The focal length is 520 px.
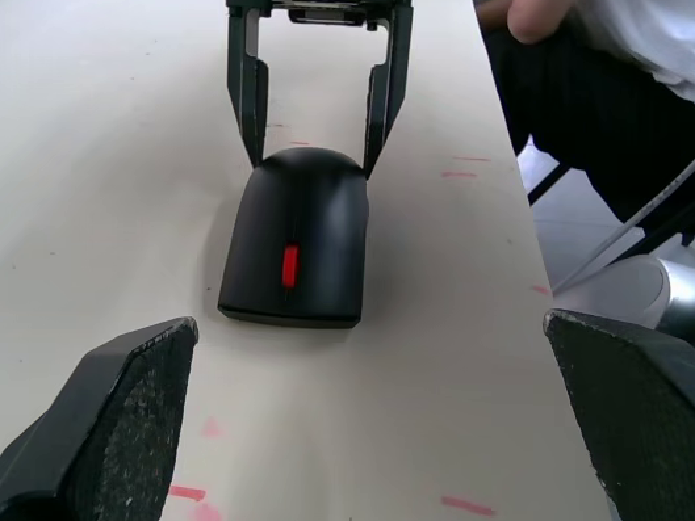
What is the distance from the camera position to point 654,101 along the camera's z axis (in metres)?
0.861

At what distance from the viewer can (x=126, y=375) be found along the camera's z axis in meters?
0.069

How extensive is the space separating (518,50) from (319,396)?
0.899 meters

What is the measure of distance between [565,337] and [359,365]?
0.110 metres

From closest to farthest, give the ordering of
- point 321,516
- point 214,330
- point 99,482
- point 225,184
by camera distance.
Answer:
point 99,482
point 321,516
point 214,330
point 225,184

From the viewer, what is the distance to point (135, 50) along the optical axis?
43.9 centimetres

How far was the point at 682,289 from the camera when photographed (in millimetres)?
388

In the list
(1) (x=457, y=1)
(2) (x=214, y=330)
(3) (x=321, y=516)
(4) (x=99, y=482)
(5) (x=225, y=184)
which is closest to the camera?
(4) (x=99, y=482)

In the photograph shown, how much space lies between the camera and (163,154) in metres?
0.314

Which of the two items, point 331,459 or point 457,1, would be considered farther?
point 457,1

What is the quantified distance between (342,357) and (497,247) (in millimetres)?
103

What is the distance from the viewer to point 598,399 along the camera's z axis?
86 mm

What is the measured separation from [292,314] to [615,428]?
0.133 m

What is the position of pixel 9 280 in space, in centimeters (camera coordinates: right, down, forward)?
(-15.3, 0.9, 22.8)

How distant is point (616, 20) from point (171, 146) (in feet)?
2.642

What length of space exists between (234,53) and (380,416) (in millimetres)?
169

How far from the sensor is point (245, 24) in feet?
0.754

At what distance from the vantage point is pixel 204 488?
0.158 metres

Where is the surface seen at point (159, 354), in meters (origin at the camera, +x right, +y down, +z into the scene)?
(-0.030, 0.015, 0.082)

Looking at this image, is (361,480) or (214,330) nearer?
(361,480)

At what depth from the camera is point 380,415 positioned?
0.182 m

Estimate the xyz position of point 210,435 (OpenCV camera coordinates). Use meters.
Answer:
(-0.046, 0.059, 0.173)

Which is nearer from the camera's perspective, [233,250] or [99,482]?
[99,482]
